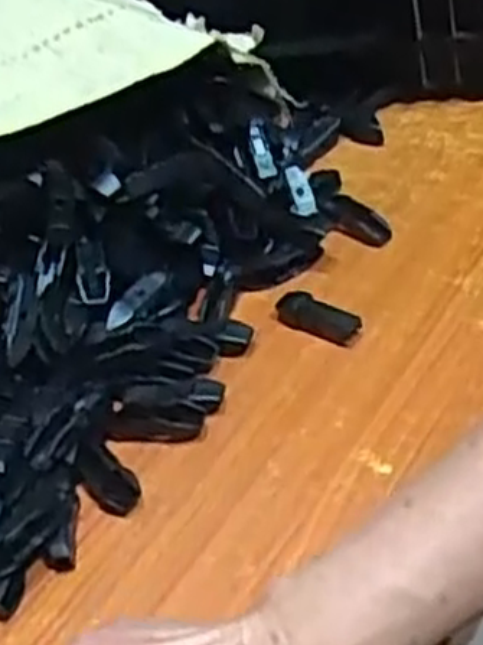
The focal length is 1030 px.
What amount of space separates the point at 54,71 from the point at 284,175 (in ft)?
0.502

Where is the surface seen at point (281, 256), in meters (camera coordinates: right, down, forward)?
(0.024, -0.039, 0.604)

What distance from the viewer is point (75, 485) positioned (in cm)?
51.3

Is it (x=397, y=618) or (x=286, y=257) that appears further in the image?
(x=286, y=257)

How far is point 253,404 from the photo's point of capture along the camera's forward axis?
1.773 feet

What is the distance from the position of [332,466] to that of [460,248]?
169 millimetres

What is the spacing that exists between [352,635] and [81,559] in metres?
0.190

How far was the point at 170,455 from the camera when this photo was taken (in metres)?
0.527

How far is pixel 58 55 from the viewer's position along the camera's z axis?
1.871ft

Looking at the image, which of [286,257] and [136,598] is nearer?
[136,598]

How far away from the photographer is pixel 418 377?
525mm

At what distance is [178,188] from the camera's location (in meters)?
0.602

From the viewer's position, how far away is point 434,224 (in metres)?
0.609

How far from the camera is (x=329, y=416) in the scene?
517 millimetres

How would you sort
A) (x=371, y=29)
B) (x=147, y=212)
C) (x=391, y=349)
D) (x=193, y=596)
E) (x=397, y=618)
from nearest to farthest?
(x=397, y=618) → (x=193, y=596) → (x=391, y=349) → (x=147, y=212) → (x=371, y=29)

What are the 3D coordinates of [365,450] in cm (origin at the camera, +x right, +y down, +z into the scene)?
(6.1, 6.3, 50.0)

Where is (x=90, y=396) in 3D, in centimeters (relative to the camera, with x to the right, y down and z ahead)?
(-7.9, 3.9, 54.6)

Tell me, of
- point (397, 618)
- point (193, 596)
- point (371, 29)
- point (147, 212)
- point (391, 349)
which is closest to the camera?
point (397, 618)

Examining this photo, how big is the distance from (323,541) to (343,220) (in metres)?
0.221

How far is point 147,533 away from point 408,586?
0.185 m

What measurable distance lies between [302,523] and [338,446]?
0.151 ft

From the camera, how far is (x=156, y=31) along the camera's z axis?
59.6 centimetres

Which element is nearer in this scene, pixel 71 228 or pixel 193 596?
pixel 193 596
